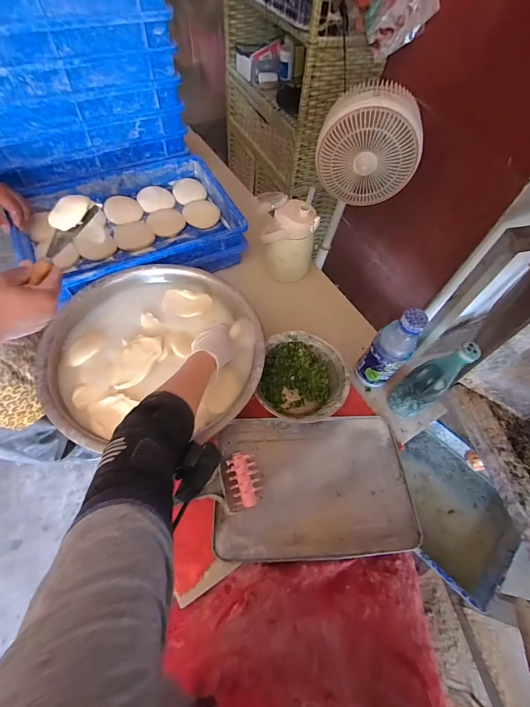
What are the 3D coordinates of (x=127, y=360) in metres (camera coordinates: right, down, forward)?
(-0.244, 0.012, 0.570)

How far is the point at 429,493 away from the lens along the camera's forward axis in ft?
2.833

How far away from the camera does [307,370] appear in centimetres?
66.0

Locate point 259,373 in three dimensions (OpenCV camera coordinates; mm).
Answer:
(-9, 36, 560)

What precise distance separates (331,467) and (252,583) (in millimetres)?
229

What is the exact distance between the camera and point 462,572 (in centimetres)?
77.6

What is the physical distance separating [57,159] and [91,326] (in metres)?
0.428

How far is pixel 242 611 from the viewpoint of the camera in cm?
45.3

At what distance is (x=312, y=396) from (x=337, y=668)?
0.410 metres

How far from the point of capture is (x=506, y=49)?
772 mm

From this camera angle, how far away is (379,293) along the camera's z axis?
57.02 inches

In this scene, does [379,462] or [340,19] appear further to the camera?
[340,19]

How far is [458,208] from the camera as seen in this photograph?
1000 millimetres

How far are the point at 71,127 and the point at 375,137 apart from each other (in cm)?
67.9

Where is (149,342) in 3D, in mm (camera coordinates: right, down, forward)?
(-214, -21, 595)

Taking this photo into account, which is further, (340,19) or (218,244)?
(340,19)

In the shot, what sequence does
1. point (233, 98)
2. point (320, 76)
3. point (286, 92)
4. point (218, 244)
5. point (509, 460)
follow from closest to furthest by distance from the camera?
1. point (509, 460)
2. point (218, 244)
3. point (320, 76)
4. point (286, 92)
5. point (233, 98)

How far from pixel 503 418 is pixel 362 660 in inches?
17.49

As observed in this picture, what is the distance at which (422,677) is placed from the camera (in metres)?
0.445

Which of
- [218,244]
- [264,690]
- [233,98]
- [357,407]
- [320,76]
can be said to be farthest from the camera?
[233,98]

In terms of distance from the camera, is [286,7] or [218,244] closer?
[218,244]

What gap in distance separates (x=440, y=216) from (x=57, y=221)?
110.2 centimetres

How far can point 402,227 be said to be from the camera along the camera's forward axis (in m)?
1.225
